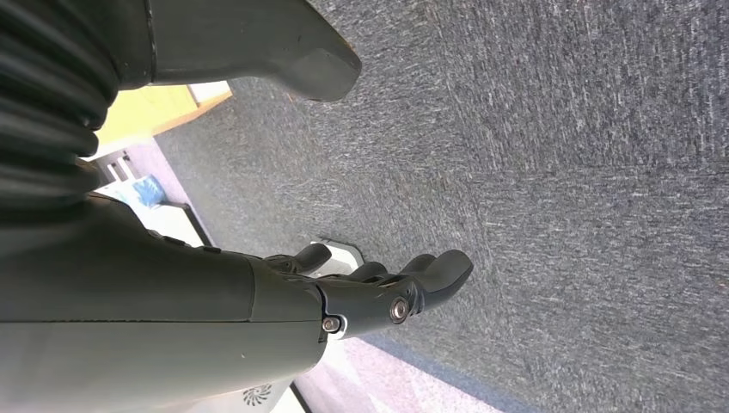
> Between the spot at pixel column 248, row 97 and the spot at pixel column 372, row 178, which is nearer the lens?
spot at pixel column 372, row 178
> Between the spot at pixel column 440, row 243 and the spot at pixel column 450, row 119, which is nearer the lens?
spot at pixel column 450, row 119
> Between the spot at pixel column 676, row 121 and the spot at pixel column 180, row 136, which is nearer the lens?
spot at pixel column 676, row 121
> Where along the depth axis is the spot at pixel column 591, row 71, counting from the camera? Measure in cm. Just the number.
54.8
> how far is it the spot at pixel column 180, row 136 to the spot at pixel column 440, row 243
Measure in cm. Just the number.
162.0
> Give an estimate of the distance between the spot at pixel column 450, row 119 and the spot at pixel column 676, row 121. Measure in cm. Just the number.
36.6
> how far apart the spot at pixel column 591, row 71 and the spot at pixel column 248, row 97
Measure in cm. Just the number.
106.6
